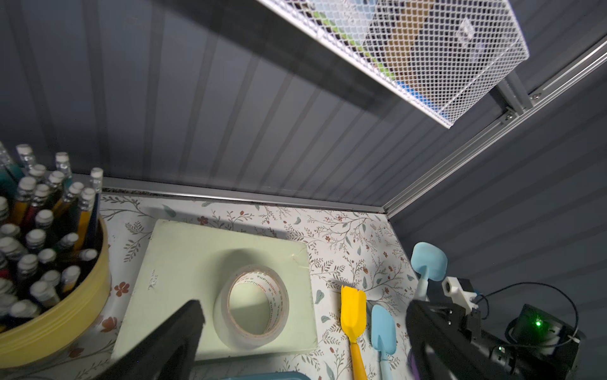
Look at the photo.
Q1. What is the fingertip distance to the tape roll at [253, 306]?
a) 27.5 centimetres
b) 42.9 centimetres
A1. a

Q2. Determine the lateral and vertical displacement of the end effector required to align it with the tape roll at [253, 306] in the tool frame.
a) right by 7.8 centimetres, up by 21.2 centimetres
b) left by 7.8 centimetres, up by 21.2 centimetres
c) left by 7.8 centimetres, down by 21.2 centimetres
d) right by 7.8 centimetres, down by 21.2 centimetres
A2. c

